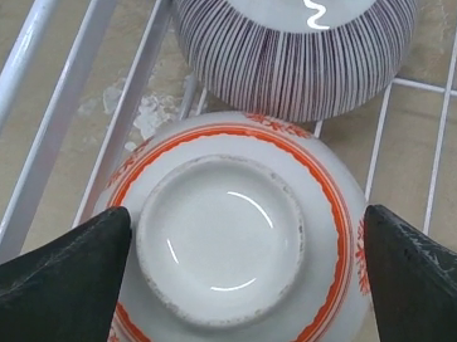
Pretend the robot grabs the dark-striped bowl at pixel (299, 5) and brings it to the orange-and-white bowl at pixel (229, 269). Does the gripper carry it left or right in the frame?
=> left
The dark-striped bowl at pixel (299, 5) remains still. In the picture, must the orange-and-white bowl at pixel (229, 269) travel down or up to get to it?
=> up
